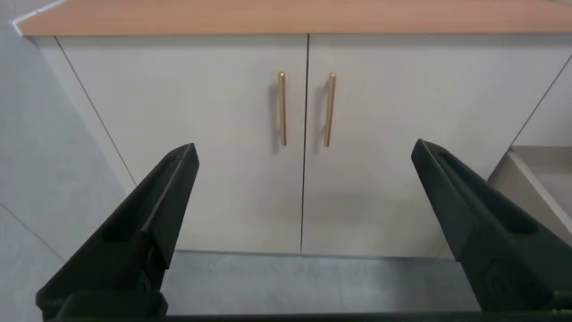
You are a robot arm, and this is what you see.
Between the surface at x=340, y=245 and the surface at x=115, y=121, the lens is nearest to the surface at x=115, y=121.
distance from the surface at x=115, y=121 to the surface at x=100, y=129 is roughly 45 mm
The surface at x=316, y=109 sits 508 mm from the camera.
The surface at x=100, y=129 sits 568 mm from the camera.
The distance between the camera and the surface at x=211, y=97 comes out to 503 mm.
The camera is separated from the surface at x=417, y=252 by 821 mm.
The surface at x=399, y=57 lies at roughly 435 mm from the camera.
